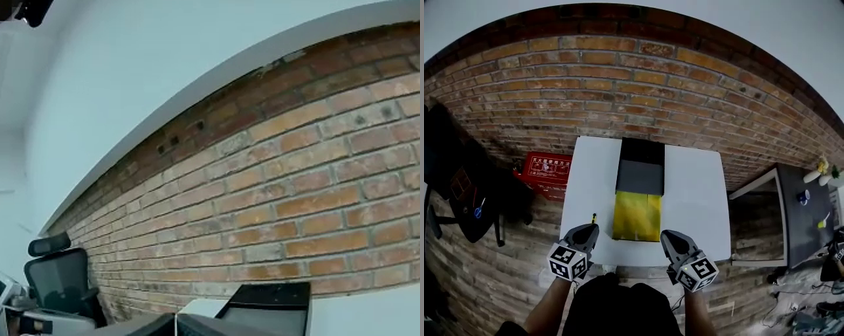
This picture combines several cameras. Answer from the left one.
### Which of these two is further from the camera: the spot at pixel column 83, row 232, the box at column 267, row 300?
The spot at pixel column 83, row 232.

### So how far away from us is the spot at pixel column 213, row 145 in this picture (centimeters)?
61.2 cm.

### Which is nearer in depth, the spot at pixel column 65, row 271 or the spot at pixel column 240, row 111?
The spot at pixel column 240, row 111.

